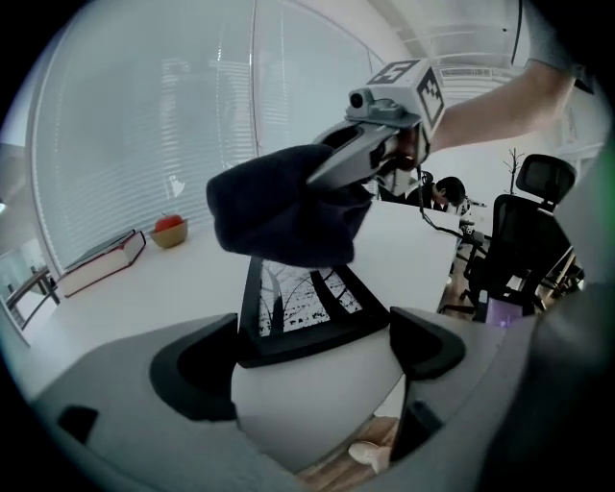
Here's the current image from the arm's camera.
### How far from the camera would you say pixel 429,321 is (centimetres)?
6.4 cm

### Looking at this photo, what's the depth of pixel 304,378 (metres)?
0.075 m

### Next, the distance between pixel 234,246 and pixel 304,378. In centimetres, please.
11.2 cm

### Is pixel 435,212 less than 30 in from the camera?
yes

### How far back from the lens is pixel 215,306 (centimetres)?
13.2 cm

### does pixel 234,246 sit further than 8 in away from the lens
no

